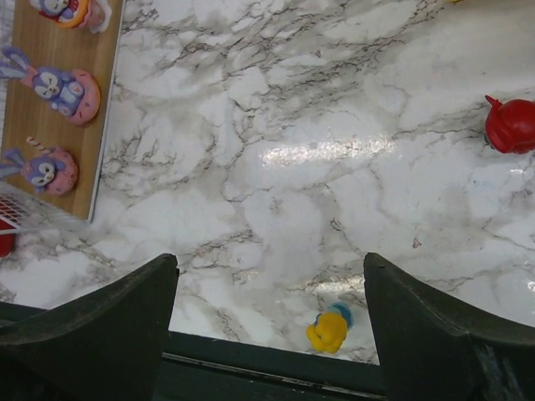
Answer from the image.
Guess how far the small yellow duck toy located at (325, 335) is from the lens. [cm]
=> around 28.2 centimetres
Give me the depth of the small red toy located at (517, 124). [cm]
=> around 22.3 centimetres
How far is the small yellow duck toy located at (325, 335) located from the small red toy located at (517, 124)? [cm]
=> around 19.4 centimetres
how wide the small yellow duck toy located at (325, 335) is? [cm]
=> around 2.7 centimetres
